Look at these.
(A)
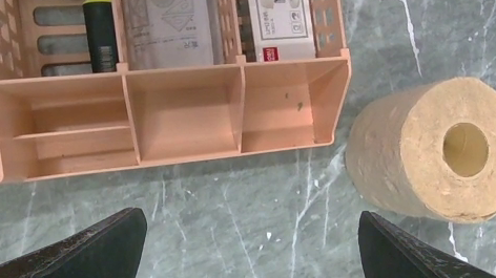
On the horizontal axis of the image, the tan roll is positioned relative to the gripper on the right.
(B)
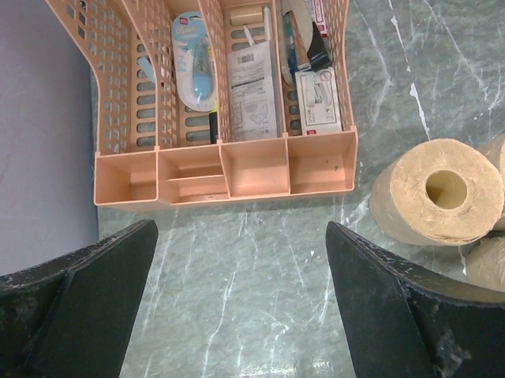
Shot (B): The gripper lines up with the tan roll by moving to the right.
